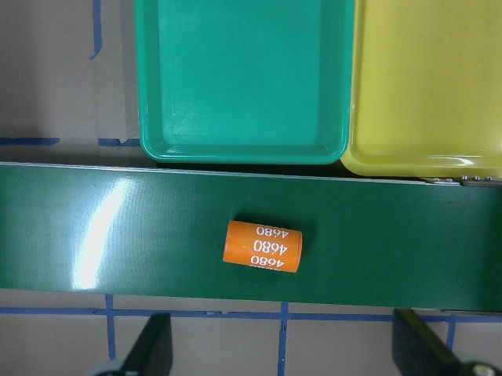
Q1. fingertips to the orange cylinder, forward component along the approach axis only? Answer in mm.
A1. about 226 mm

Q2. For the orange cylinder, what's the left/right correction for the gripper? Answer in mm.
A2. left: 6 mm

